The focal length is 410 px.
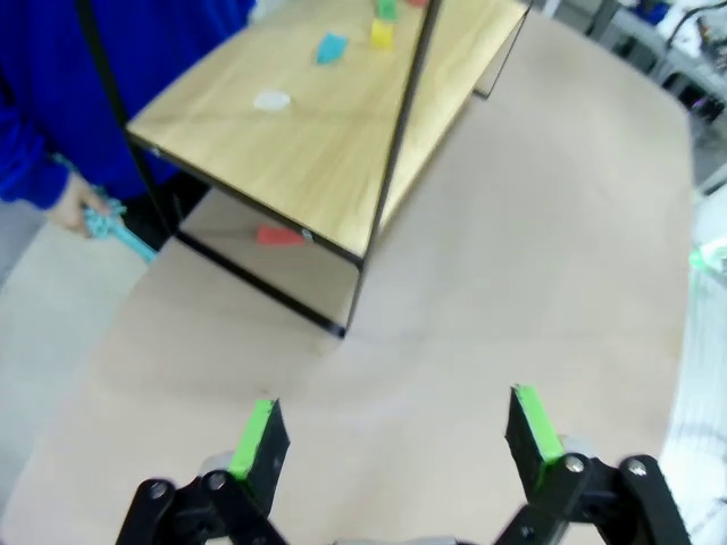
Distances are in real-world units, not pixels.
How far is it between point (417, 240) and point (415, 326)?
0.094m

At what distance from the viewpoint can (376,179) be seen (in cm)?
25.3

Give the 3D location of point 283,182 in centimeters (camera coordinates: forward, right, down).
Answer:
(24.4, -5.1, -5.9)

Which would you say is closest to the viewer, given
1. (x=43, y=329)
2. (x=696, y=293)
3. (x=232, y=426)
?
(x=232, y=426)

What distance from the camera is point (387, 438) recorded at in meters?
0.345

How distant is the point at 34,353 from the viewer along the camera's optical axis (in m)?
1.112

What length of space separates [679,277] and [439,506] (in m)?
0.455

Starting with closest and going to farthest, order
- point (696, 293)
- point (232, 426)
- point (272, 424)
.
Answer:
point (272, 424), point (232, 426), point (696, 293)

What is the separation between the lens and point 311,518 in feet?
1.009

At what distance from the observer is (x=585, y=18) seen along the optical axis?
6.701 feet

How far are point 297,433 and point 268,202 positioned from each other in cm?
20.4

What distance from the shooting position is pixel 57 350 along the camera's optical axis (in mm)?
1132

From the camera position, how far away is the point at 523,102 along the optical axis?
54.9 centimetres

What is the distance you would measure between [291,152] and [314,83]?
0.232 feet

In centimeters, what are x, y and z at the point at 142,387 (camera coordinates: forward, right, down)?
(33.1, -20.6, 9.9)

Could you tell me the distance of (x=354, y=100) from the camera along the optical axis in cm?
27.9

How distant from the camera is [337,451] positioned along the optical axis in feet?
1.099

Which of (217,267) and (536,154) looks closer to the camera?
(217,267)

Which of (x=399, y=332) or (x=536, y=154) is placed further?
(x=536, y=154)

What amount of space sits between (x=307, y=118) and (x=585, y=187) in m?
0.410

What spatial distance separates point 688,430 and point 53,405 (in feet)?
5.620

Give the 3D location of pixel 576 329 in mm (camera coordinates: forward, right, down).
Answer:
(411, 229, 55)

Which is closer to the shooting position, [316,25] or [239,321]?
[316,25]
